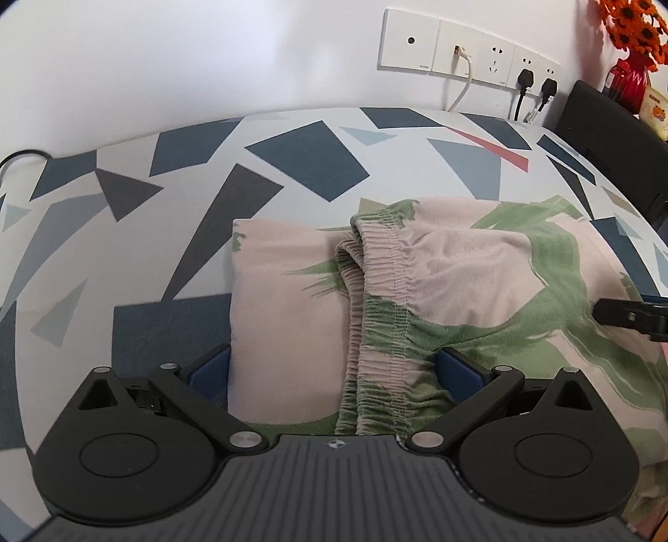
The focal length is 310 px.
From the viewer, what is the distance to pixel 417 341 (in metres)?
0.14

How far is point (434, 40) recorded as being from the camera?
341 mm

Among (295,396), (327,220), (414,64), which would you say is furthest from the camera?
(414,64)

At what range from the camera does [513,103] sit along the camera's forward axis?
457 mm

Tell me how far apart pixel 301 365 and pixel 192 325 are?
0.236 ft

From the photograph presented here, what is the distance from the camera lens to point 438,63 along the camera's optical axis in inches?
14.63

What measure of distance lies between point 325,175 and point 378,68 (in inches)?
9.00

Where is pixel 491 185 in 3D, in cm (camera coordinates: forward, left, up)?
(29.5, -16.6, 9.7)

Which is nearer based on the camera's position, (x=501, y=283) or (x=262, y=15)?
(x=501, y=283)

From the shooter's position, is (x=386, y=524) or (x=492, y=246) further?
(x=492, y=246)

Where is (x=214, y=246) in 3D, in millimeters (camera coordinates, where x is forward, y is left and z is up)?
(207, 84, 21)

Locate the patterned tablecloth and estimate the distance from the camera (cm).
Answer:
(292, 159), 28.6 cm

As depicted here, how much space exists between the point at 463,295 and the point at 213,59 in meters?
0.37

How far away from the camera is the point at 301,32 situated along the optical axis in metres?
0.30

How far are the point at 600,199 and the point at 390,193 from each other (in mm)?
360

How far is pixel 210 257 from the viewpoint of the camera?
0.20 meters

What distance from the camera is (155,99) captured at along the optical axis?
0.970 feet

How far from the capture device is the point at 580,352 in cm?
14.5
